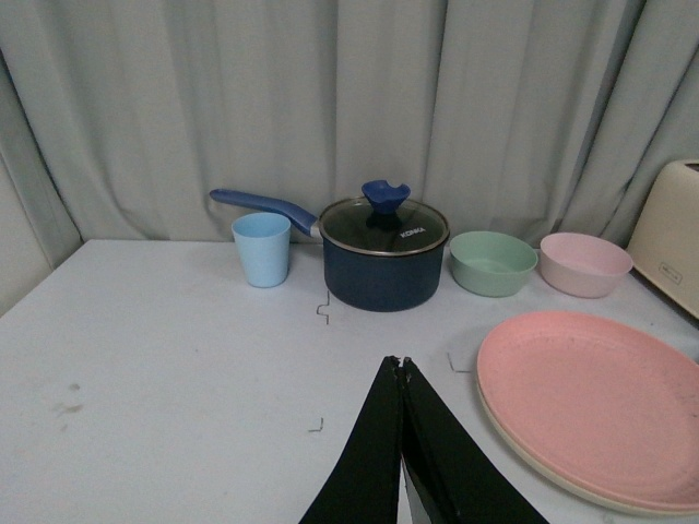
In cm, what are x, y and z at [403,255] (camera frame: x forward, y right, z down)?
(50.5, 6.3, -1.4)

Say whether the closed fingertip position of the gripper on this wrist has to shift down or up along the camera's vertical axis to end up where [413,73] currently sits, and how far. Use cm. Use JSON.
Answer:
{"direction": "up", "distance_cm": 25.7}

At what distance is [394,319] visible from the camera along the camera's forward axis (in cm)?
54.2

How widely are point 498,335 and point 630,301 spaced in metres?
0.252

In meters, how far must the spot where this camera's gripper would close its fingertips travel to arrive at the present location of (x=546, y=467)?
0.306

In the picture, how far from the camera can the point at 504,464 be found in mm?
369

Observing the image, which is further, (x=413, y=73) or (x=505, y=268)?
(x=505, y=268)

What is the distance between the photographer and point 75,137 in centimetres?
56.9

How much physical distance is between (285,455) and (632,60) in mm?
596

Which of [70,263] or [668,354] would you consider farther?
[70,263]

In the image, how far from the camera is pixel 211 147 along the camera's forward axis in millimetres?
596

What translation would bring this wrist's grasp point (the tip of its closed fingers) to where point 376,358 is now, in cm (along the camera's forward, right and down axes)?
(37.9, 2.1, 7.8)

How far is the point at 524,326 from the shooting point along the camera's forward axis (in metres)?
0.487

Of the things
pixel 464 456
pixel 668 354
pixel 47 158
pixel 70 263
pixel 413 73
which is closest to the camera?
pixel 464 456

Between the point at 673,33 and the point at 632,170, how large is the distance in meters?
0.173

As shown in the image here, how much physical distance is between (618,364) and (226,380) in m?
0.417

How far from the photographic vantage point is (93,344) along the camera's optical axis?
1.633ft

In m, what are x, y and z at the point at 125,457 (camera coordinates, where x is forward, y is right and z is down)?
(0.375, -0.194, 0.165)

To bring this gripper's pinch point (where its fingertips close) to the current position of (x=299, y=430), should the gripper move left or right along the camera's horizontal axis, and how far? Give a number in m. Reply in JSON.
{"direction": "left", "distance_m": 0.054}

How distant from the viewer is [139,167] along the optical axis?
0.610 m

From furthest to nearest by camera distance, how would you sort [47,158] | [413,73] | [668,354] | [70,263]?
[70,263], [47,158], [413,73], [668,354]

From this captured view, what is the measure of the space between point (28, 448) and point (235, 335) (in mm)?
214

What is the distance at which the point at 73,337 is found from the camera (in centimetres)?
50.6

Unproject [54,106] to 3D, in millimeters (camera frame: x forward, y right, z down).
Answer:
(546, -373, -205)

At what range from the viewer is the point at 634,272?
64.9cm

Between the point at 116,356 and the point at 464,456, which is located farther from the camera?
the point at 116,356

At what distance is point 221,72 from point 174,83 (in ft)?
0.195
